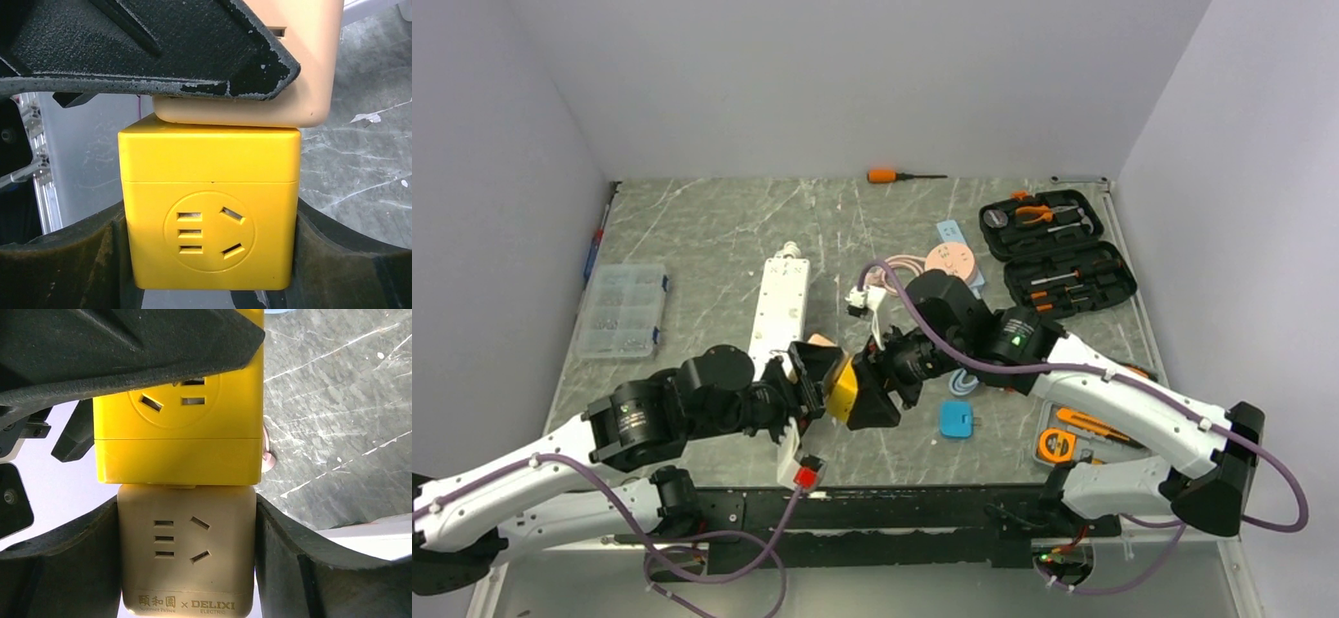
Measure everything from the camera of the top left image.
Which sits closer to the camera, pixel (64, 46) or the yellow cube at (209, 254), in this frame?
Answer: Pixel (64, 46)
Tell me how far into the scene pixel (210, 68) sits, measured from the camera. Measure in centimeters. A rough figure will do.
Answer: 7 centimeters
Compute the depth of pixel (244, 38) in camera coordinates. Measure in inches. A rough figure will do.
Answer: 3 inches
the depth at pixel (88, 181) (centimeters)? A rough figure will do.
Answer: 59 centimeters
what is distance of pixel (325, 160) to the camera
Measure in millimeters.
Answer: 337 millimeters
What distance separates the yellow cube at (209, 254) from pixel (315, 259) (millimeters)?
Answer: 37 millimeters
